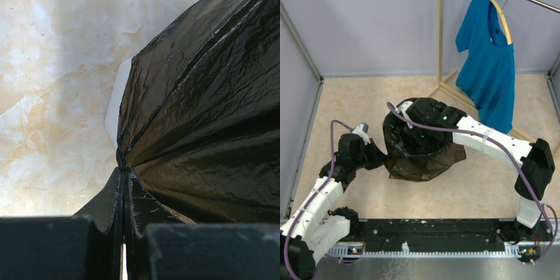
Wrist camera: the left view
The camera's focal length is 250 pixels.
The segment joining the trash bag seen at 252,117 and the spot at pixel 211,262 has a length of 0.104 m.
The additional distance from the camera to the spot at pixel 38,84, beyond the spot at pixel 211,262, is 0.177 m.
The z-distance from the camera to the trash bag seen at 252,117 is 0.122 m.
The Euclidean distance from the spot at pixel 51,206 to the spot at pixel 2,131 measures 0.081 m.
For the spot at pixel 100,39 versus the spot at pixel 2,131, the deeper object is the spot at pixel 100,39.
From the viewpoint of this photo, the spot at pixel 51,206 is 0.229 m away.
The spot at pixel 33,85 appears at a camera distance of 0.206 m.
